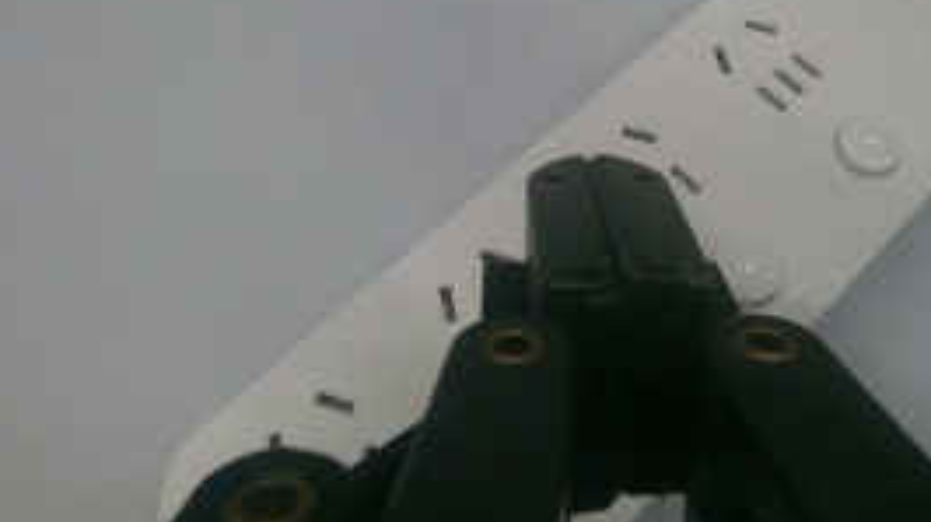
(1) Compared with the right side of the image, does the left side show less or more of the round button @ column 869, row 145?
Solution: less
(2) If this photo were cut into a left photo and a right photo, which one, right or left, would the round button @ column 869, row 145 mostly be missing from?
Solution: left
